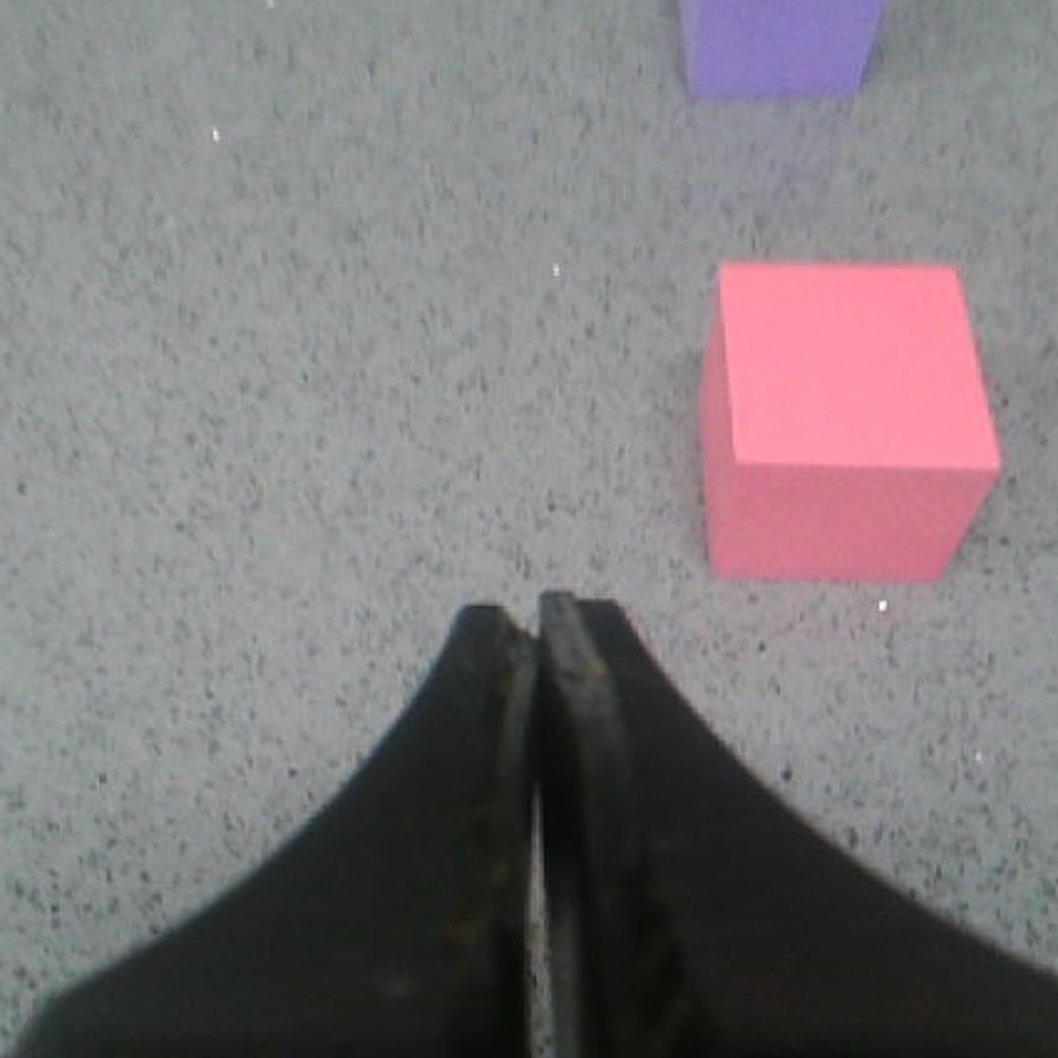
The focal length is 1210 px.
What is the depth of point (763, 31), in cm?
41.2
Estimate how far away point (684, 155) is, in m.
0.421
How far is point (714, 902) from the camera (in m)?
0.067
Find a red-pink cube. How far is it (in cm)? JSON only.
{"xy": [848, 430], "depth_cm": 28.3}
